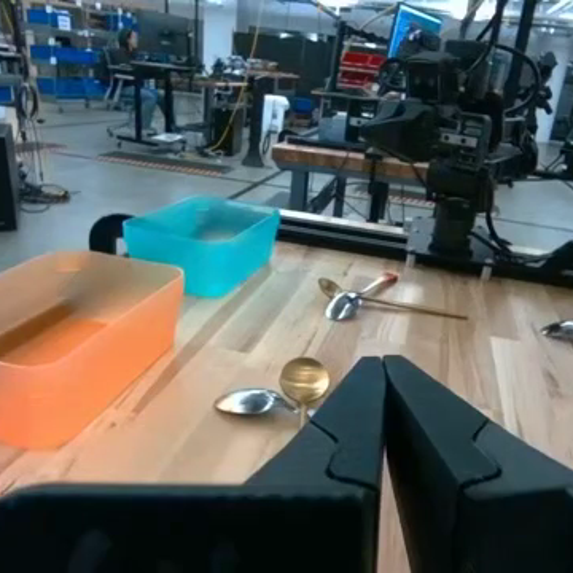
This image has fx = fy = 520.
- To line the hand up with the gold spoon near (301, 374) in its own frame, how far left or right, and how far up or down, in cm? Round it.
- Move 4 cm left and 16 cm down.
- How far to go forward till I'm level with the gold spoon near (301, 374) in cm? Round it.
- Roughly 28 cm ahead of the tips.
